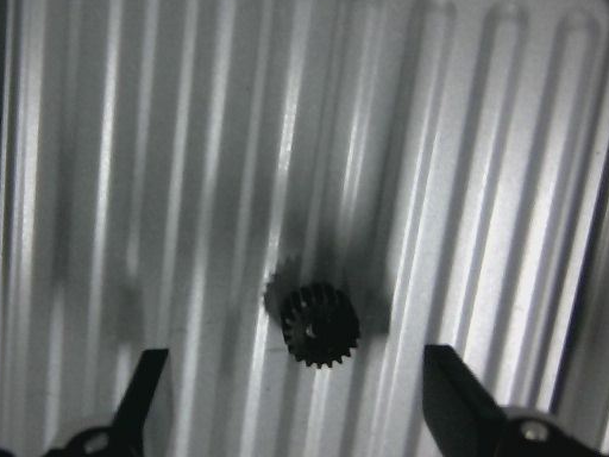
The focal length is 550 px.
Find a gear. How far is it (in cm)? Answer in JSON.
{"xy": [319, 320], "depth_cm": 15.3}
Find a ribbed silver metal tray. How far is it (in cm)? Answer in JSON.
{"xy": [189, 88], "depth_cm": 15.3}
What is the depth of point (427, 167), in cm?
15.8
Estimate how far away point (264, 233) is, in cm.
16.0
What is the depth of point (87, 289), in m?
0.162
